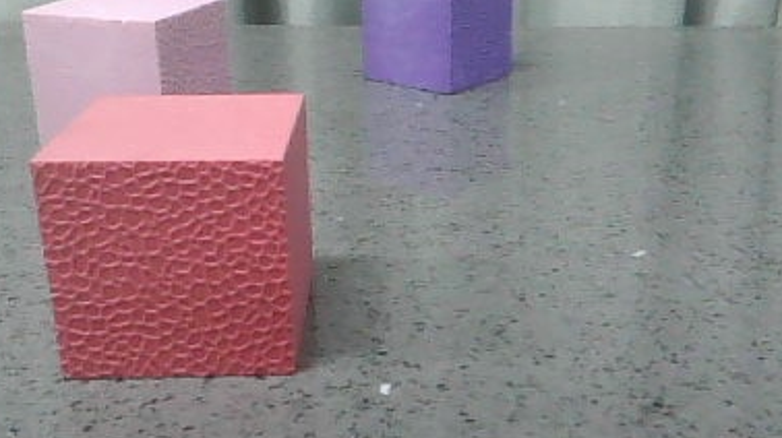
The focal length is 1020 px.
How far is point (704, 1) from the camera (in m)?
0.720
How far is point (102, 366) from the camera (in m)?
0.263
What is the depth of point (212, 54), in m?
0.447
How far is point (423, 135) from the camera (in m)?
0.546
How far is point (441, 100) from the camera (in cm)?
53.2
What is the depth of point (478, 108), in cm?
55.3
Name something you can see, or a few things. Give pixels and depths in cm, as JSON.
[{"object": "pink foam cube", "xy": [110, 44], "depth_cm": 41.0}, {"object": "dark purple foam cube", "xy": [443, 27], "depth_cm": 51.8}, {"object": "red textured foam cube", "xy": [178, 228], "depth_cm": 25.0}]
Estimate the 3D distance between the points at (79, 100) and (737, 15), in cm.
45.7
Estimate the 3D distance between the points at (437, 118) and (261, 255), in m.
0.297
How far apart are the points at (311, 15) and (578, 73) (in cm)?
19.3
